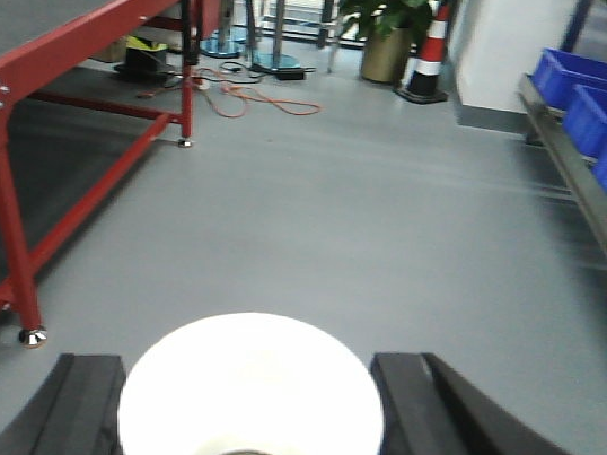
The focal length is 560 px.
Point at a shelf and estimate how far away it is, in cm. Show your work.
Pixel: (562, 147)
Opposite edges: (558, 170), (582, 156)
Size in the image = sqrt((582 - 558)^2 + (170 - 156)^2) = 28 px
True size ≈ 10.2 cm
Distance from the camera = focal length * true size / size in the image = 560 * 10.2 / 28 = 204.0 cm
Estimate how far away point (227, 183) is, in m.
2.39
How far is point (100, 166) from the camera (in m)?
2.43
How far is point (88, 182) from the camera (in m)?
2.32
